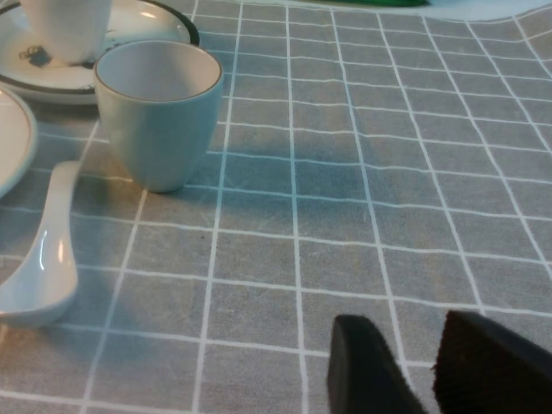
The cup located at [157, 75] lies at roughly 33.4 centimetres from the camera.
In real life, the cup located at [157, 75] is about 9.5 centimetres long.
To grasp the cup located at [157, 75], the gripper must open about 6.8 centimetres.
